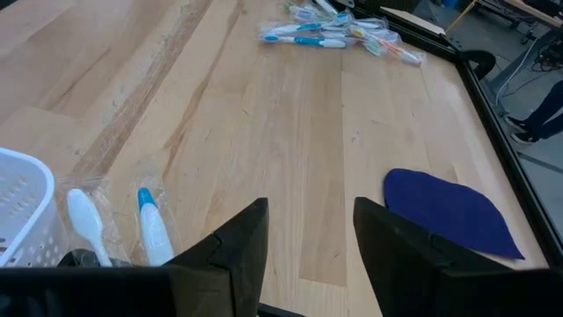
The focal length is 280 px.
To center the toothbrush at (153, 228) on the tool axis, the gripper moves 90 millimeters left and 44 millimeters down.
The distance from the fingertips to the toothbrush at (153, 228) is 112 millimeters.
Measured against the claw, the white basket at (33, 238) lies left.
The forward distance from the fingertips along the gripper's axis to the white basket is 19 millimeters.
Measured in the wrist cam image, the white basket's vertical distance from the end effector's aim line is 29 millimeters down.
